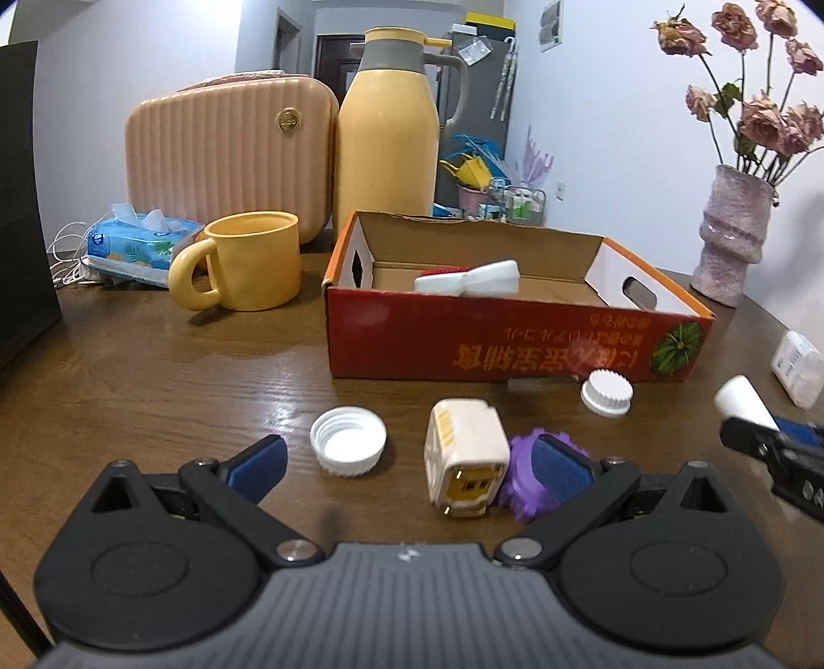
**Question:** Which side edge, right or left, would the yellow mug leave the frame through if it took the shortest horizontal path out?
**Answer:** left

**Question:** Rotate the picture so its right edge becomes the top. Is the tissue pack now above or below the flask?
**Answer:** below

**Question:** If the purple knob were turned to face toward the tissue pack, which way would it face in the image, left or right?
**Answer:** left

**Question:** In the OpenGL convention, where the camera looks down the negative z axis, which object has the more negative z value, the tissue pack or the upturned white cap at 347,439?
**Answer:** the tissue pack

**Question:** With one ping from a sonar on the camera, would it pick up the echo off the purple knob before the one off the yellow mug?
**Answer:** yes

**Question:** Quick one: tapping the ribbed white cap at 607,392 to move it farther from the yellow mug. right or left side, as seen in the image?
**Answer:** left

